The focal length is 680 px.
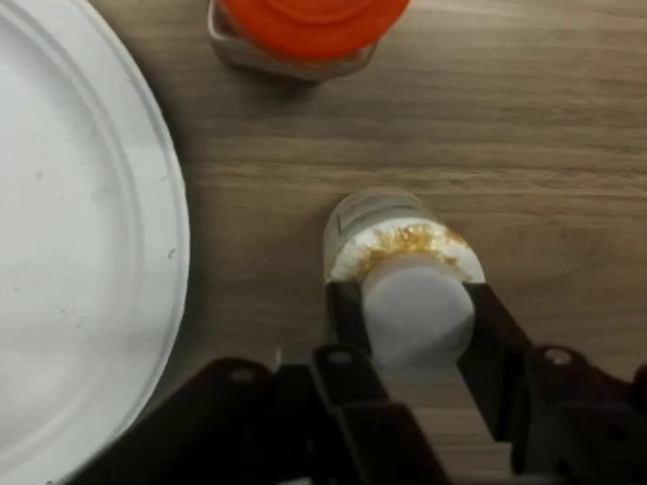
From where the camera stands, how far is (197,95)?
239mm

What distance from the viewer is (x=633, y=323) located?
280 millimetres

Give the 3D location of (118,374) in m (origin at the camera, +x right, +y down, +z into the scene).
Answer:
(-0.073, 0.047, 0.237)

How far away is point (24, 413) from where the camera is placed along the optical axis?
0.815 ft

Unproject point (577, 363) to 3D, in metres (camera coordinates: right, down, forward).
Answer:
(0.047, 0.023, 0.129)

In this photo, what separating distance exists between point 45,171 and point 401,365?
5.87 inches

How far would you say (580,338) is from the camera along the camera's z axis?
278mm

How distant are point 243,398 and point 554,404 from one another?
0.165 ft

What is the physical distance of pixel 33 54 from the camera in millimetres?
225

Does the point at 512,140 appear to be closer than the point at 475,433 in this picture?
Yes

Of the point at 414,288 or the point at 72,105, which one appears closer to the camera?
the point at 414,288

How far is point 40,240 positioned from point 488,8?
182 mm

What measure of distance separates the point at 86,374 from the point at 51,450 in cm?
2.9

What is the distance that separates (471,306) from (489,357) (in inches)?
0.60

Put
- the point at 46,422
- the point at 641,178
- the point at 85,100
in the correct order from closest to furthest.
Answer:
the point at 85,100 → the point at 46,422 → the point at 641,178

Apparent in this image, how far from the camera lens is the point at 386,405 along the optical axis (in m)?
0.106

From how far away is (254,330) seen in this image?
0.854 feet

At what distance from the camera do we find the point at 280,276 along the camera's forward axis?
0.257 meters

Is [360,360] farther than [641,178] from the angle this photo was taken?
No

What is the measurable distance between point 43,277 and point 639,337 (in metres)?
0.235

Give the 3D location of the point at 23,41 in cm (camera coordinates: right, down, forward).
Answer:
(-10.2, -6.8, 22.3)

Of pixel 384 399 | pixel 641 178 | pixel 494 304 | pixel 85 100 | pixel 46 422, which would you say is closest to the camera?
pixel 384 399

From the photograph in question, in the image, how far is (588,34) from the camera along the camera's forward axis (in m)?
0.253
